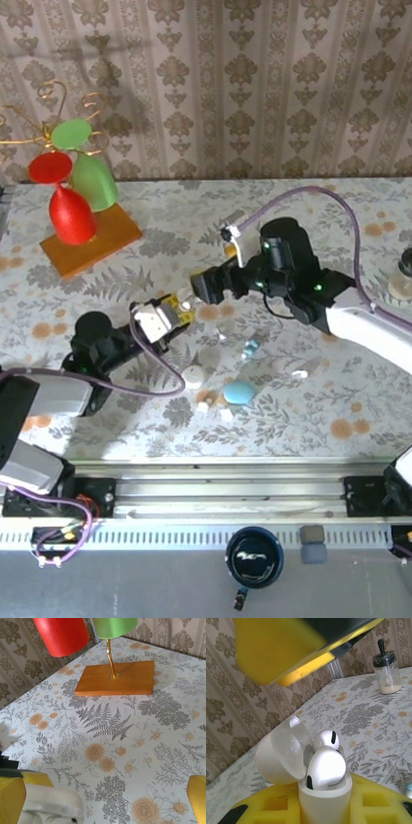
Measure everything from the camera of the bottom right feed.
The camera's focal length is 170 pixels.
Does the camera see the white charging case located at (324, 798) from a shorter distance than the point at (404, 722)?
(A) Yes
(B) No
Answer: A
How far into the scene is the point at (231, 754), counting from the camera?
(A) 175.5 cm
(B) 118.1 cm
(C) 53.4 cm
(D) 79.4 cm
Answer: C
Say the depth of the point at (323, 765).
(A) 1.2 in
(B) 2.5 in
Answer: B
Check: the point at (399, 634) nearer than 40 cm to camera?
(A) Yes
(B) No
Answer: B
